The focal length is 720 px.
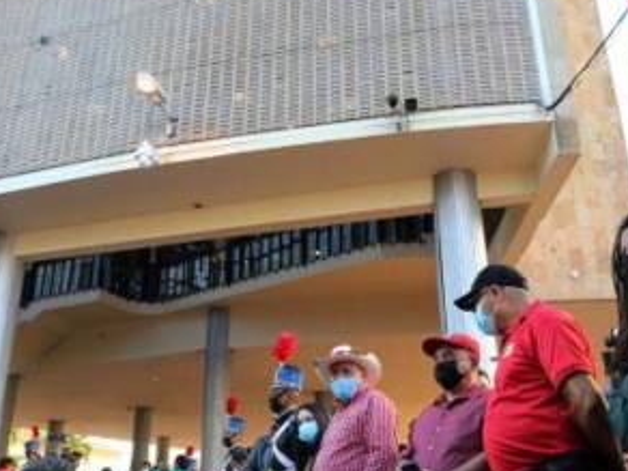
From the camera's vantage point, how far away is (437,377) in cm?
309

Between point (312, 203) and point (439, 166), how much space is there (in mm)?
1967

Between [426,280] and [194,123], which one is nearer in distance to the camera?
[194,123]

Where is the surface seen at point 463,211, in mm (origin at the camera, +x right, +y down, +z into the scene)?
(2059, -315, 9915)

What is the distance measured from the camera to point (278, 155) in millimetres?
9804

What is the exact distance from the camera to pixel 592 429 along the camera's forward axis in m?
2.15

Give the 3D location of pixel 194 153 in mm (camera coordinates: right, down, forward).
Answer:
(-1624, -1101, 9934)

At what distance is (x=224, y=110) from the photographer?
10178mm

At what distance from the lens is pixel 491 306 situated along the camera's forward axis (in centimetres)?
275

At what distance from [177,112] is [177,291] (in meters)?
6.08

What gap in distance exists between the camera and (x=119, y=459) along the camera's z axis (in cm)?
4237

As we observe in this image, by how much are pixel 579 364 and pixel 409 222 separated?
10241 millimetres

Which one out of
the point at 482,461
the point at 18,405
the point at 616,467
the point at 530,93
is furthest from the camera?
the point at 18,405

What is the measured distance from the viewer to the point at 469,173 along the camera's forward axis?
33.5 ft

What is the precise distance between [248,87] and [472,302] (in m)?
7.82

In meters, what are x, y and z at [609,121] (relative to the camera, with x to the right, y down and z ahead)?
(5.66, -2.17, 13.86)

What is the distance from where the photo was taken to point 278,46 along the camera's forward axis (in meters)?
10.4

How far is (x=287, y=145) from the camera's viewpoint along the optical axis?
9559mm

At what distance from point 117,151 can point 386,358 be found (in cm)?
783

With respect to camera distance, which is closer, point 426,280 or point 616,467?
point 616,467

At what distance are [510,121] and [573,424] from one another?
715cm

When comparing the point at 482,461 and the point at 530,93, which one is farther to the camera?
the point at 530,93

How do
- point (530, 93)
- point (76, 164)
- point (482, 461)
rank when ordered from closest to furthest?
point (482, 461) → point (530, 93) → point (76, 164)
